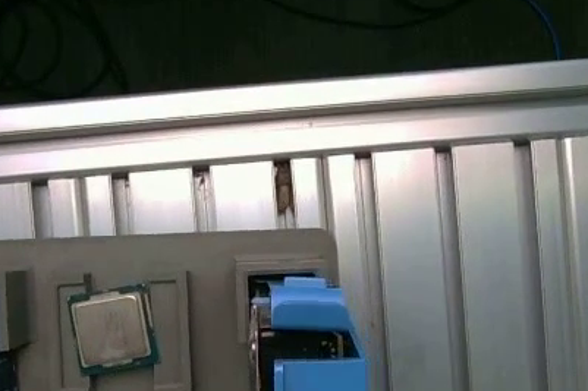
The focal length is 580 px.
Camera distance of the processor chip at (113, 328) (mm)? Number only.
265
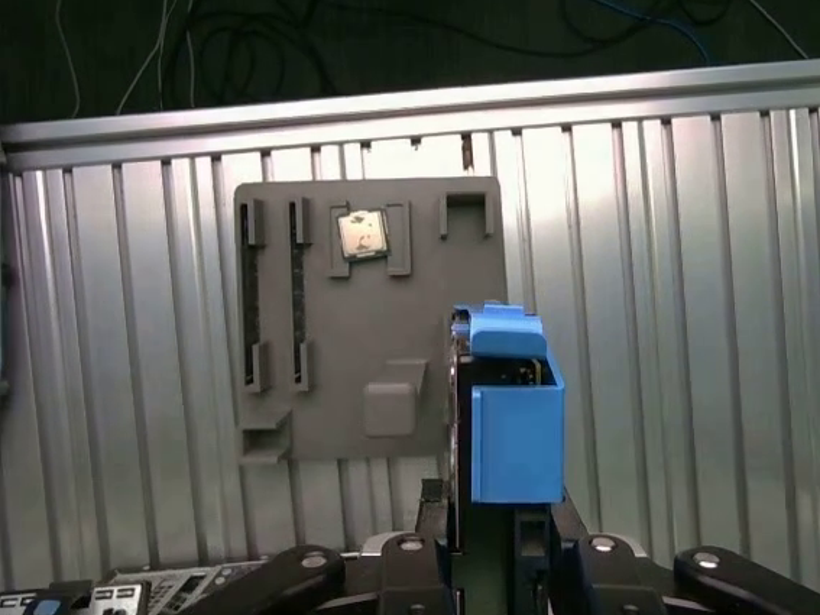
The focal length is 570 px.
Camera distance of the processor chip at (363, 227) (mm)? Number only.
433
